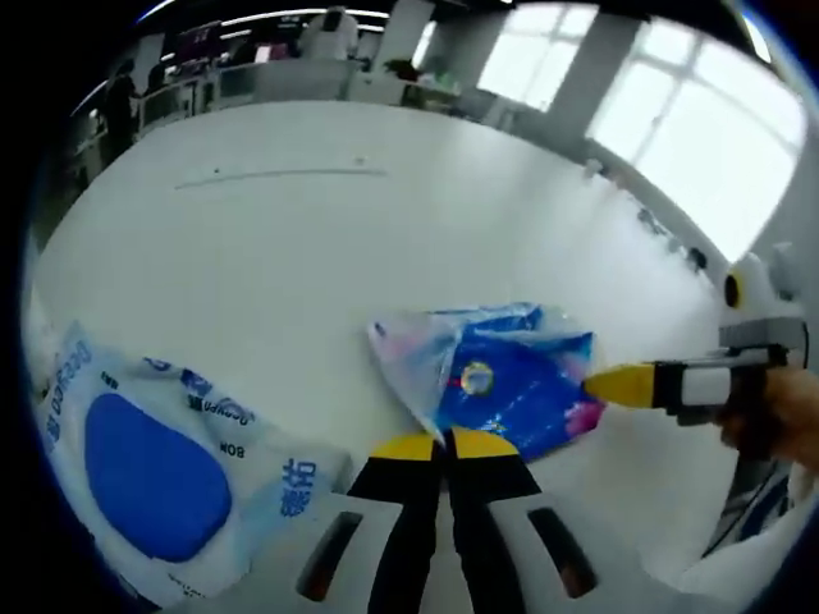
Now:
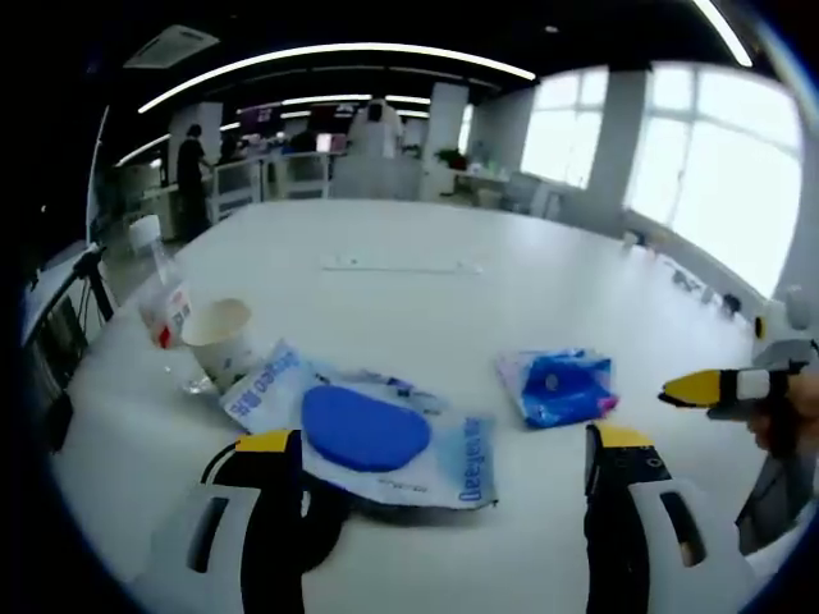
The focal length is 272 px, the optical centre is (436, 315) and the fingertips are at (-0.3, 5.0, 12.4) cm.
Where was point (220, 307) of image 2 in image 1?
out of view
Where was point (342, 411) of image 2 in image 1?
[125, 443]
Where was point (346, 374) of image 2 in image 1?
[133, 369]
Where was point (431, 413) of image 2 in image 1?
[231, 452]
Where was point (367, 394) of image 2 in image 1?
[153, 411]
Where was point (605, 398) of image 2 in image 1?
[579, 404]
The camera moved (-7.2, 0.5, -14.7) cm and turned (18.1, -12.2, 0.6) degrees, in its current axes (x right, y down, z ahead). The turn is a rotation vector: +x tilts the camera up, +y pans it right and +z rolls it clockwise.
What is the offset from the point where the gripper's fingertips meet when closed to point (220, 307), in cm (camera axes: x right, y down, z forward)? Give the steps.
Same point in image 1: out of view, so can't triangulate
Estimated depth ≈ 19.2 cm
Right of the camera ≈ -19.9 cm
Down from the camera ≈ -0.7 cm
Offset = (right, down, depth) - fingertips = (-19.9, -0.7, 19.2) - (-0.3, 5.0, 12.4) = (-19.6, -5.7, 6.8) cm
If I closed now, would that point be between the fingertips? no
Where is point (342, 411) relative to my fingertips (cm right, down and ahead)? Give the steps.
Same point in image 1: (125, 443)
Lens distortion: too large to triangulate
Estimated depth ≈ 20.0 cm
Right of the camera ≈ -7.6 cm
Down from the camera ≈ 7.7 cm
Offset = (right, down, depth) - fingertips = (-7.6, 7.7, 20.0) - (-0.3, 5.0, 12.4) = (-7.3, 2.7, 7.6) cm
If I closed now, would that point be between the fingertips? no
